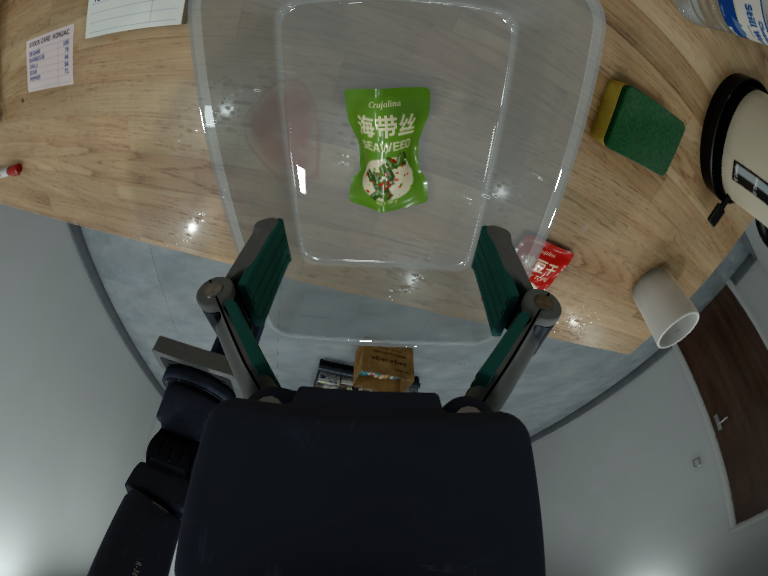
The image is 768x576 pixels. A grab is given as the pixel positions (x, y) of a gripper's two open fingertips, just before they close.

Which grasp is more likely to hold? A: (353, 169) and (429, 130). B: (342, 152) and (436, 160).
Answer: B

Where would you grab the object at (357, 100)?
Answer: [[346, 148], [434, 153]]

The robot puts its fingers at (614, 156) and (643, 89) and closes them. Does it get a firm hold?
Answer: Yes

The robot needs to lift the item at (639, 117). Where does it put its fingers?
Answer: [[619, 162], [648, 88]]

